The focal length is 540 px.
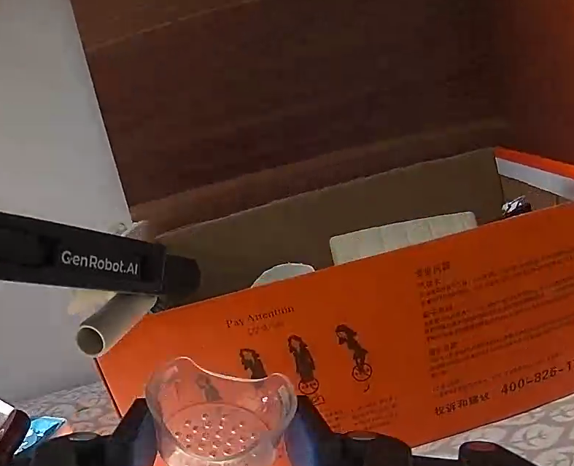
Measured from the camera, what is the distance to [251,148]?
0.435 metres

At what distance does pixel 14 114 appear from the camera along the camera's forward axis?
44.0 cm

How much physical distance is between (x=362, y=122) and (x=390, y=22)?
8.8cm

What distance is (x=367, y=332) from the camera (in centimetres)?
24.8

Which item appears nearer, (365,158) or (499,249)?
(499,249)

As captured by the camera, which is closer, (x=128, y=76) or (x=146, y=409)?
(x=146, y=409)

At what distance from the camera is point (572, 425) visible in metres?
0.237

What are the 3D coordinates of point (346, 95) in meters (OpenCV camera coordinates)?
(0.048, -0.110, 0.431)

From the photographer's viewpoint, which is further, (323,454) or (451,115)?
(451,115)

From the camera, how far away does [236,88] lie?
1.400 feet

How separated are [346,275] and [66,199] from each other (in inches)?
12.05

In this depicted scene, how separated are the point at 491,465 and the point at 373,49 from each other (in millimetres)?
391

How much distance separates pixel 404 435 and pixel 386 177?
22.3 centimetres

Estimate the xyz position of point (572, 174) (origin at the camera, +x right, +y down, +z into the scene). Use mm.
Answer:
(181, -40, 315)

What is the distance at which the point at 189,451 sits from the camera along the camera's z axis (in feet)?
0.403

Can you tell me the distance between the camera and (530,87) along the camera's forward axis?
37.8 centimetres

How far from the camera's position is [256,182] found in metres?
0.440
